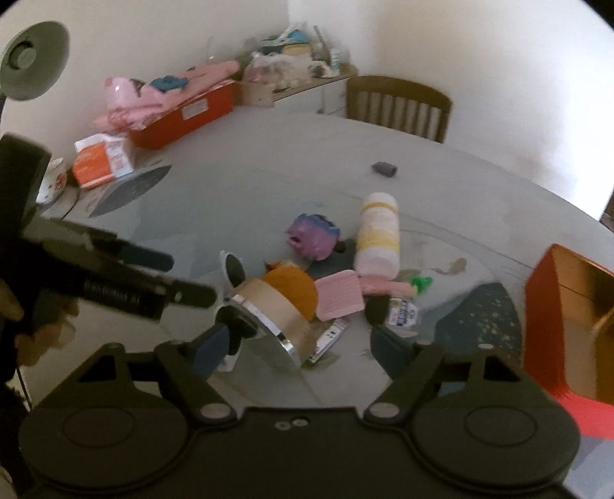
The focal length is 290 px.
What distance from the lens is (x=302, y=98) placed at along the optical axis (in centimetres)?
83.0

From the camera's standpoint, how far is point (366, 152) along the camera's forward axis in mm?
490

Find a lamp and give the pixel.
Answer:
(34,57)

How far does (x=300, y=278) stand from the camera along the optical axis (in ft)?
0.771

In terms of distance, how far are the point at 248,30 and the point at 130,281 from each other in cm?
115.2

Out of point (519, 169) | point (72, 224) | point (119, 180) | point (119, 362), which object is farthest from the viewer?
point (519, 169)

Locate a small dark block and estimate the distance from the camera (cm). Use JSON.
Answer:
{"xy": [383, 167], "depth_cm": 42.6}

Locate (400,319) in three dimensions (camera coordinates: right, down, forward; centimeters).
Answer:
(8.7, 4.9, 23.4)

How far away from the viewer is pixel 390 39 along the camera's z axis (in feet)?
2.856

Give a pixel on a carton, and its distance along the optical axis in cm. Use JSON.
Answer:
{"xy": [102, 159], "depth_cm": 45.4}

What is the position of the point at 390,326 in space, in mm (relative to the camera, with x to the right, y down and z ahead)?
(77, 55, 233)

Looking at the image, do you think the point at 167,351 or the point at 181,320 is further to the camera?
the point at 181,320

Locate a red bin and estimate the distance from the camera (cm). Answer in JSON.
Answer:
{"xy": [184, 114], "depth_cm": 60.2}

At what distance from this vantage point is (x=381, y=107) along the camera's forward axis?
106.4 centimetres

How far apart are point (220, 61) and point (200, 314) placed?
93.0cm

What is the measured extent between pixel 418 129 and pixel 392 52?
357 mm

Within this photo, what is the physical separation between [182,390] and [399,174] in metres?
0.454

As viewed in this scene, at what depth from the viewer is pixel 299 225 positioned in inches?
11.14

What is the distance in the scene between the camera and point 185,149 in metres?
0.560

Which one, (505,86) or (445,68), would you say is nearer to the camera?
(505,86)

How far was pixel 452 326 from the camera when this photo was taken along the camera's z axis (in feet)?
0.791

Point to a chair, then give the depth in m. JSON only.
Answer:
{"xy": [399, 105], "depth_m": 1.018}
